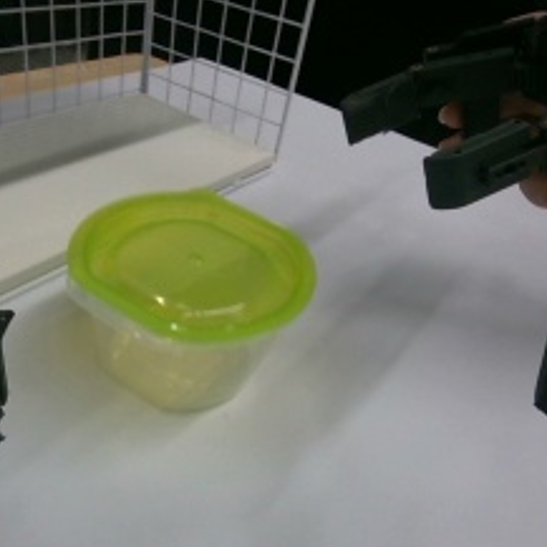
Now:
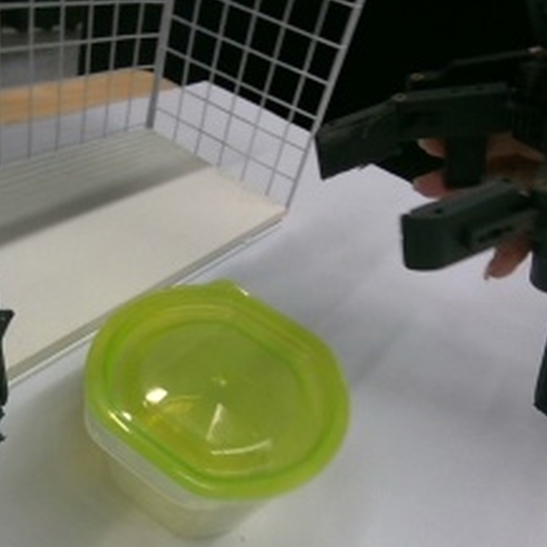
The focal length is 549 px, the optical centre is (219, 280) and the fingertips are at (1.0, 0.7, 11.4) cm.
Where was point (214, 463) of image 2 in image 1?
[192, 320]
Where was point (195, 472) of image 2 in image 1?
[174, 325]
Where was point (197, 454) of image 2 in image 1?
[176, 314]
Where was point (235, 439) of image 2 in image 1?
[211, 303]
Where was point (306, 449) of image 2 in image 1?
[276, 307]
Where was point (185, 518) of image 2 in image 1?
[168, 387]
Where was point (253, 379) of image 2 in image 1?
[228, 262]
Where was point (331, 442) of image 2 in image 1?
[299, 301]
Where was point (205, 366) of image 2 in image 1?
[183, 253]
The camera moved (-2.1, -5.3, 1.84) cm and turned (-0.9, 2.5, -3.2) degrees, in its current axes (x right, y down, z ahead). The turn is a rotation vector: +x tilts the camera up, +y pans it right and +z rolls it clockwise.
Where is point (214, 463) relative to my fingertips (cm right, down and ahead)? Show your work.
Same point in image 1: (192, 320)
Lens distortion: small
Without the rotation = (192, 320) rotated by (0.9, -2.5, 3.2) degrees = (166, 309)
Shift in y = 309 − 463 = -154 px
Pixels from centre = 309 − 280 = 29 px
Depth = (focal length × move down − pixels from centre × move ahead) ÷ shift = (549 × (-5.3) − 29 × 1.84) ÷ (-154) = (-2909.7 − 53.36) ÷ (-154) = -2963.06 ÷ (-154) = 19.2 cm
Right of the camera = (x − centre x) × depth ÷ focal length = (214 − 219) × 19.2 ÷ 549 = -0.2 cm
Down from the camera = (y − centre y) × depth ÷ focal length = (463 − 280) × 19.2 ÷ 549 = 6.4 cm
Offset = (right, down, depth) − fingertips = (-0.2, 6.4, 19.2) − (1.0, 0.7, 11.4) = (-1.2, 5.7, 7.8) cm
Between the fingers? no
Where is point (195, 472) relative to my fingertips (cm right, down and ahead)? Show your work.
Same point in image 1: (174, 325)
Lens distortion: small
Without the rotation = (174, 325) rotated by (0.9, -2.5, 3.2) degrees = (148, 313)
Shift in y = 313 − 472 = -159 px
Pixels from centre = 313 − 280 = 33 px
Depth = (focal length × move down − pixels from centre × move ahead) ÷ shift = (549 × (-5.3) − 33 × 1.84) ÷ (-159) = (-2909.7 − 60.72) ÷ (-159) = -2970.42 ÷ (-159) = 18.7 cm
Right of the camera = (x − centre x) × depth ÷ focal length = (195 − 219) × 18.7 ÷ 549 = -0.8 cm
Down from the camera = (y − centre y) × depth ÷ focal length = (472 − 280) × 18.7 ÷ 549 = 6.5 cm
Offset = (right, down, depth) − fingertips = (-0.8, 6.5, 18.7) − (1.0, 0.7, 11.4) = (-1.8, 5.8, 7.3) cm
Between the fingers? no
